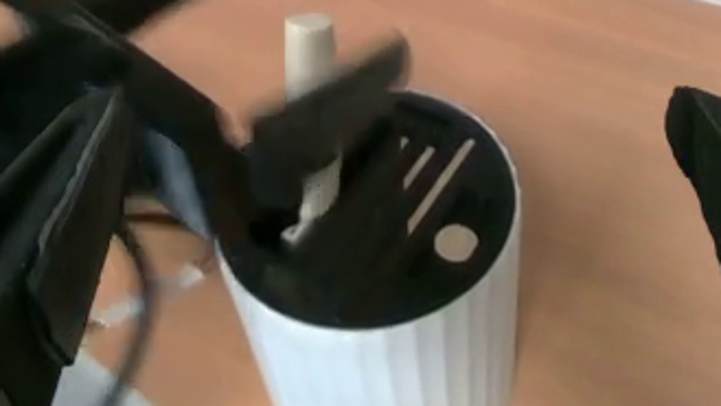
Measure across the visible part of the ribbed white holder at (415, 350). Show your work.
True size ≈ 12.6 cm
Endpoints: (267, 389), (513, 325)
Size in pixels = √((513 - 267)² + (389 - 325)²) = 254 px
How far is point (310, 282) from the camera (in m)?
0.31
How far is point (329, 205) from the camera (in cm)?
34.0
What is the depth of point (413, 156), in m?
0.35
